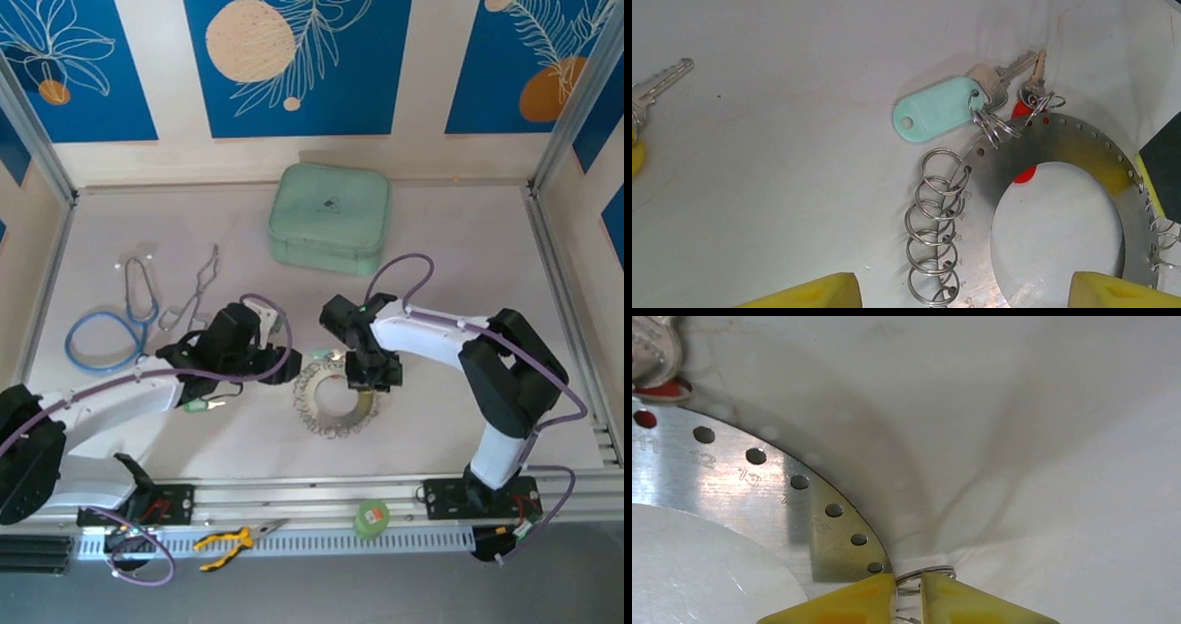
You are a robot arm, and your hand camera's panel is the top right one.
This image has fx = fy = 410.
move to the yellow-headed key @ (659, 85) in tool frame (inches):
left 4.5, up 1.0, forward 3.0
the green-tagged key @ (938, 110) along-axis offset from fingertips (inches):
4.5
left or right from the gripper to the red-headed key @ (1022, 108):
right
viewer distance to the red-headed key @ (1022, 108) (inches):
8.6
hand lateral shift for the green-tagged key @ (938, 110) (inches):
left 0.5
